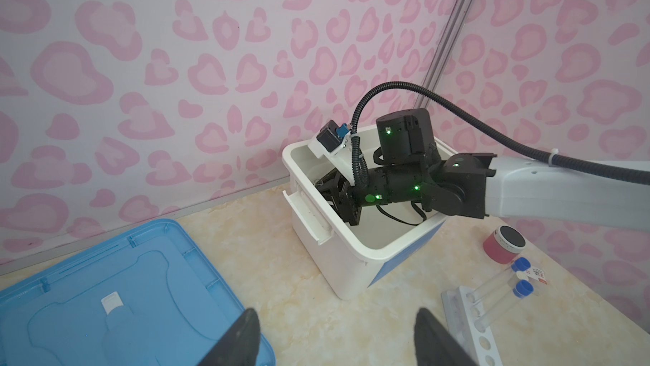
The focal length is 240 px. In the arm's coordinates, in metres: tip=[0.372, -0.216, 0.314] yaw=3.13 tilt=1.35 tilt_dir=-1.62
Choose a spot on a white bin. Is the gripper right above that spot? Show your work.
White bin: pixel (354, 254)
Spot straight below the gripper: below the image
Offset right in the image ≈ 0.052 m
Offset up in the image ≈ 0.132 m
Image right, in the arm's axes = (cos(yaw), sin(yaw)) = (cos(3.13), sin(3.13)) = (-1.000, 0.012)
Image up, in the arm's axes = (-sin(yaw), cos(yaw)) = (-0.012, -1.000)
Move = offset right × image right + offset up × image up = 0.052 × (-1.000, 0.012) + 0.132 × (-0.012, -1.000) = (-0.054, -0.131) m
Target = tip + move = (0.372, -0.216) + (-0.054, -0.131) = (0.318, -0.347) m
Distance to move = √((-0.054)² + (-0.131)²) = 0.142 m
Lined up (within 0.02 m)? 0.142 ≥ 0.02, so no
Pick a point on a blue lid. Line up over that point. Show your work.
Blue lid: pixel (115, 321)
Spot straight below the gripper: below the image
Offset right in the image ≈ -0.245 m
Offset up in the image ≈ 0.105 m
Image right, in the arm's axes = (cos(yaw), sin(yaw)) = (cos(3.13), sin(3.13)) = (-1.000, 0.012)
Image up, in the arm's axes = (-sin(yaw), cos(yaw)) = (-0.012, -1.000)
Move = offset right × image right + offset up × image up = -0.245 × (-1.000, 0.012) + 0.105 × (-0.012, -1.000) = (0.244, -0.108) m
Target = tip + move = (0.372, -0.216) + (0.244, -0.108) = (0.616, -0.324) m
Distance to move = √(0.244² + (-0.108)²) = 0.267 m
Already lined up (within 0.02 m)? 0.267 ≥ 0.02, so no
